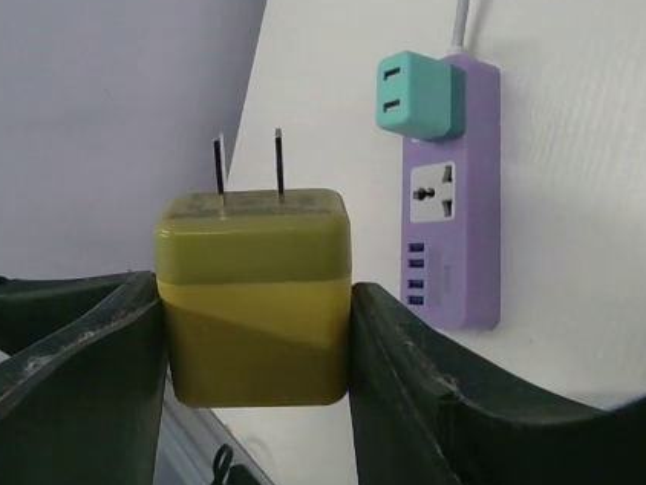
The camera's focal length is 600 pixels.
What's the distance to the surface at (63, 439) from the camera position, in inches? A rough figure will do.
3

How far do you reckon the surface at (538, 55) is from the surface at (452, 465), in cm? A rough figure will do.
32

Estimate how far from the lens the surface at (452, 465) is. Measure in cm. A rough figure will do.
7

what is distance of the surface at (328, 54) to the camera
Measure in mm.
491

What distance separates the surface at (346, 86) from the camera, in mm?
469

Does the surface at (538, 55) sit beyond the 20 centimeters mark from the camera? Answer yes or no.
yes

